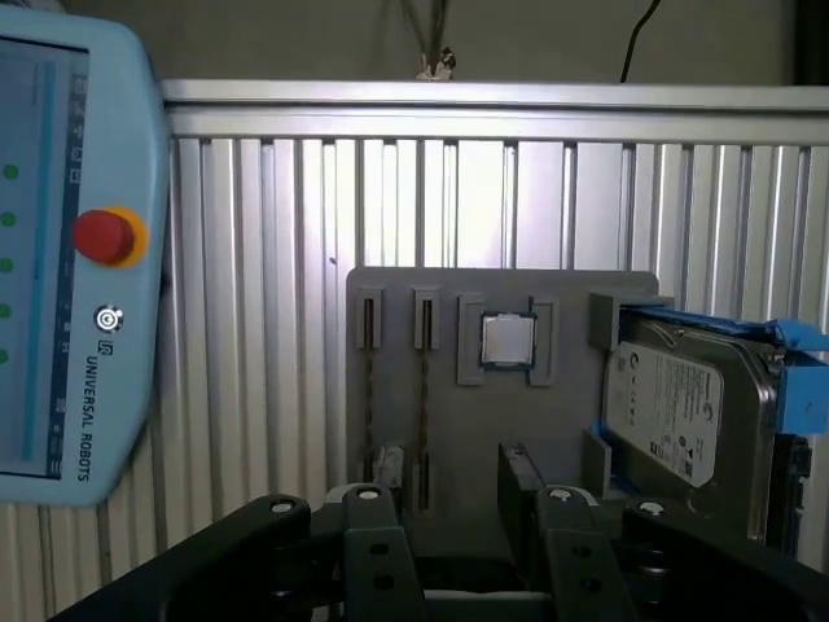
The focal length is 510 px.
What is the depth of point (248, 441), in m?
0.35
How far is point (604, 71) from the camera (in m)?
1.10
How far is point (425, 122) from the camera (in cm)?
33.0
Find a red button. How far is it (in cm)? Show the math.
Position in the image: (101, 236)
Edges: (91, 260), (114, 214)
Apparent span = √((114 − 91)² + (260 − 214)²) = 51 px
Physical span ≈ 2.8 cm
Distance = focal length × physical span ÷ apparent span = 510 × 2.8 ÷ 51 = 28.0 cm
